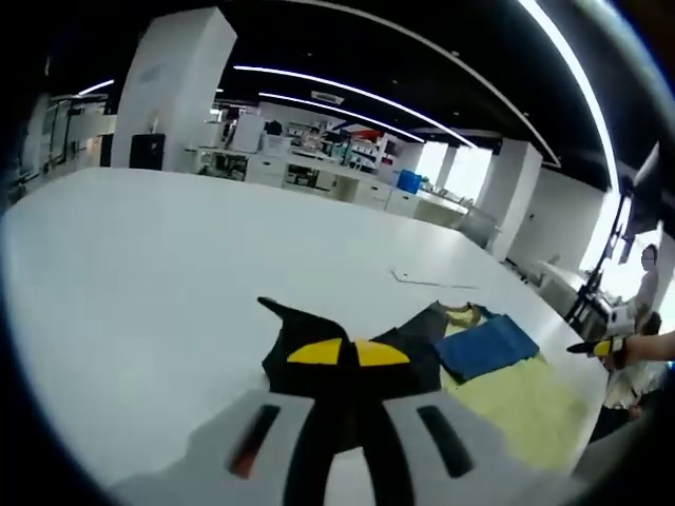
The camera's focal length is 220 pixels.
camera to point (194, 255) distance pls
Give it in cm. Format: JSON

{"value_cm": 35.0}

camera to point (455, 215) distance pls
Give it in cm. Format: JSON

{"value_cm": 288.0}

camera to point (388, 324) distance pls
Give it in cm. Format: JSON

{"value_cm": 34.1}

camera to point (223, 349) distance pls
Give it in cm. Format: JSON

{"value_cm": 21.8}

